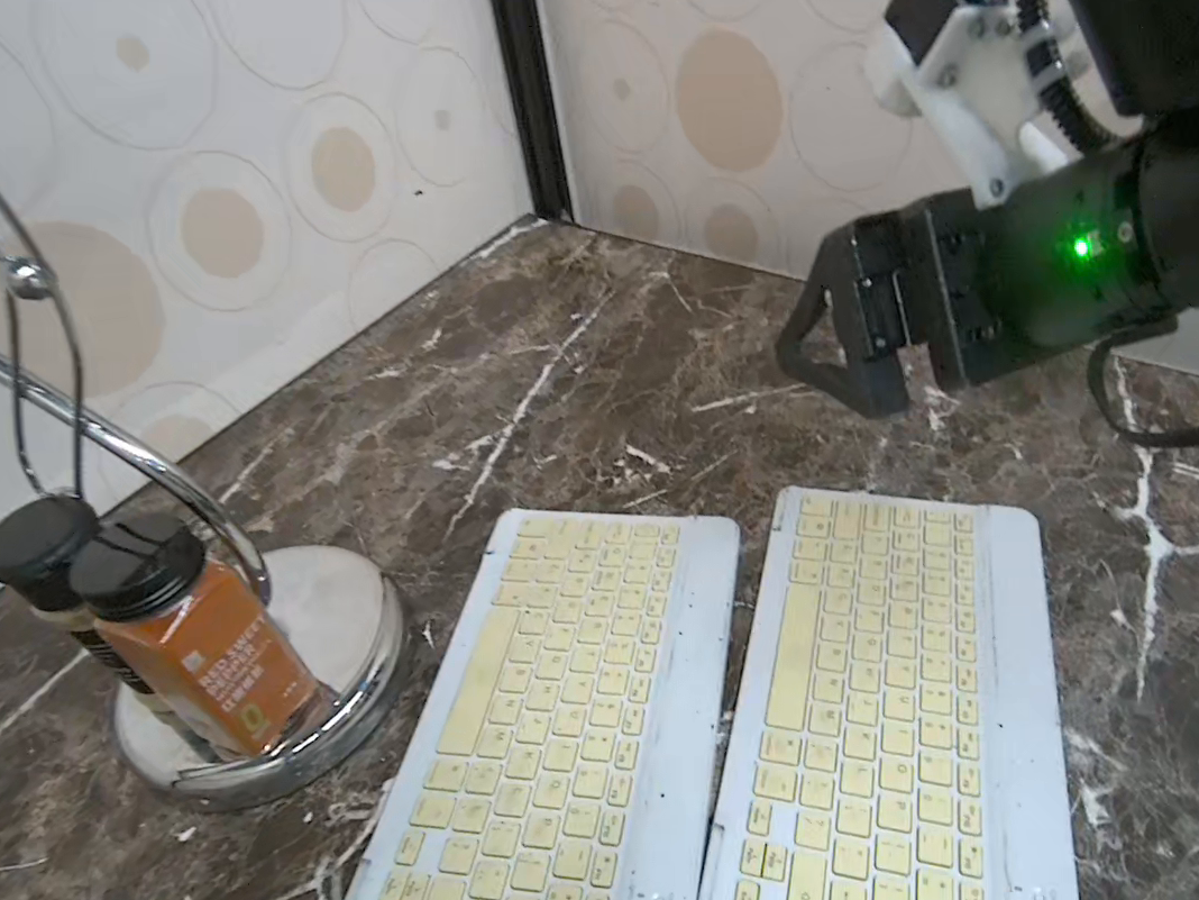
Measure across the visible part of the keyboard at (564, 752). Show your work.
Physical size: about 14.8 cm
Edge pixels: (414, 734), (712, 771)
Size in the image = sqrt((712 - 414)^2 + (771 - 734)^2) = 300 px
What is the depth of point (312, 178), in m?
0.600
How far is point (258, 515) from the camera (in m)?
0.494
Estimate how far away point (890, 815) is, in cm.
32.9
